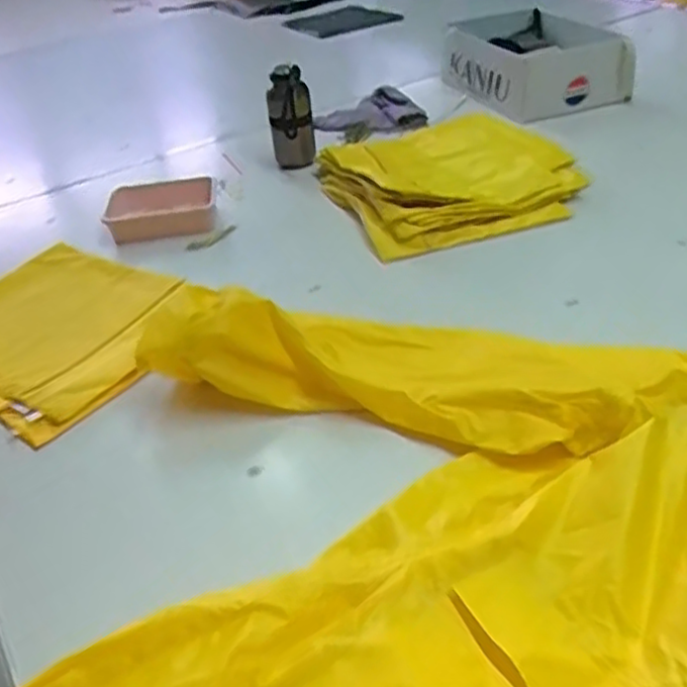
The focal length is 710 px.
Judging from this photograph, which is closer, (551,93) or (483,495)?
(483,495)

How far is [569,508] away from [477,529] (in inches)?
3.14

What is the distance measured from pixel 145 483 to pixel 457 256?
1.783ft

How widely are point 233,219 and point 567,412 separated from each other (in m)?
0.675

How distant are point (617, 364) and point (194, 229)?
0.665m

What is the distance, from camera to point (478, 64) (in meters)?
1.479

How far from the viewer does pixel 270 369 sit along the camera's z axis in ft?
2.461

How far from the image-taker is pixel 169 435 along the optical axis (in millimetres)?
757

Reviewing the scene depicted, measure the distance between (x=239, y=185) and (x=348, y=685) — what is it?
961mm

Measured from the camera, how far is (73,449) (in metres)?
0.735

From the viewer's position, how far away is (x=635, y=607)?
52.7 centimetres

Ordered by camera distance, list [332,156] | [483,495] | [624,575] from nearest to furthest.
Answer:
[624,575]
[483,495]
[332,156]

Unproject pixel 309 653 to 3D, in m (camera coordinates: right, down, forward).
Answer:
(-0.024, 0.220, 0.504)

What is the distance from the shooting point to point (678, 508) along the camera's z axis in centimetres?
58.2

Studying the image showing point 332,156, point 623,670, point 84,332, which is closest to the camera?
point 623,670

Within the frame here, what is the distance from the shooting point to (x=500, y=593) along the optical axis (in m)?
0.542

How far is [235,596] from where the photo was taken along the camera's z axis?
1.728 feet

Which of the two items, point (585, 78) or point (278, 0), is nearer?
point (585, 78)

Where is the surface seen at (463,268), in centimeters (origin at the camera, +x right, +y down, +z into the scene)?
(17.1, -10.8, 101.5)

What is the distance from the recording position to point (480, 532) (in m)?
0.582

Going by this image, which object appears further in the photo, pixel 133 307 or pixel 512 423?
pixel 133 307

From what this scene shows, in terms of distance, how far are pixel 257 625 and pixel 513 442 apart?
0.285 m

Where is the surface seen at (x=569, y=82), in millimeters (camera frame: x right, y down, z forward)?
(438, -506, 1374)
